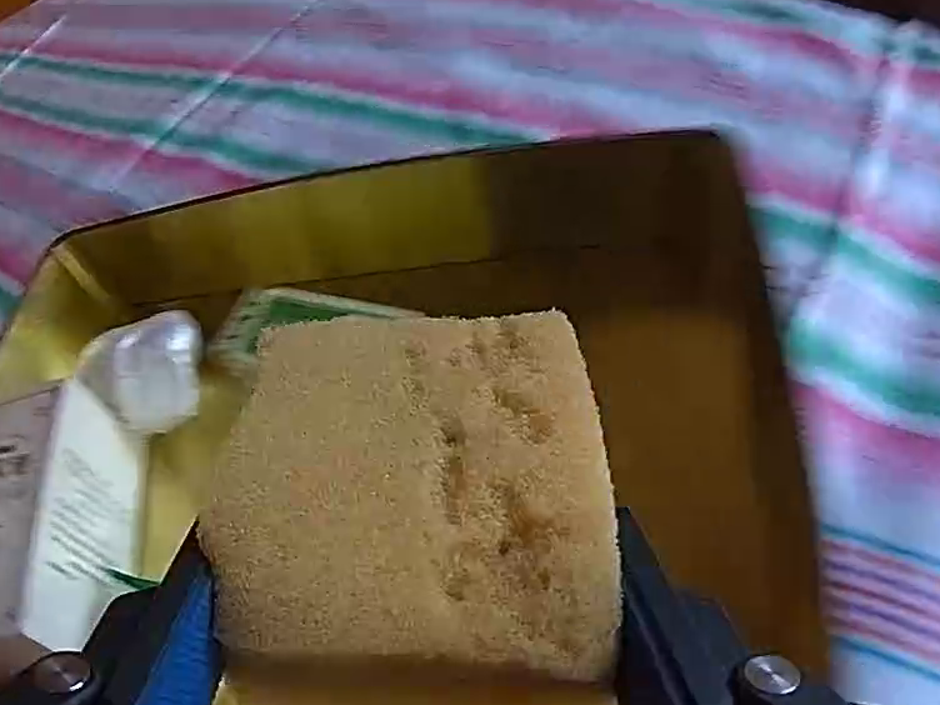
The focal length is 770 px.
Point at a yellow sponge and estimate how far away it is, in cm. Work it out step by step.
Position in the image: (405, 526)
Endpoints: (200, 536), (614, 525)
Size in pixels = sqrt((614 - 200)**2 + (536 - 525)**2) = 414 px
Physical size ~ 5.8 cm
Distance = focal length * physical size / size in pixels = 770 * 5.8 / 414 = 10.8 cm
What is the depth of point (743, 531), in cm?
19.8
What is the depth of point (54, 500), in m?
0.220
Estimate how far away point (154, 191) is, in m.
0.398
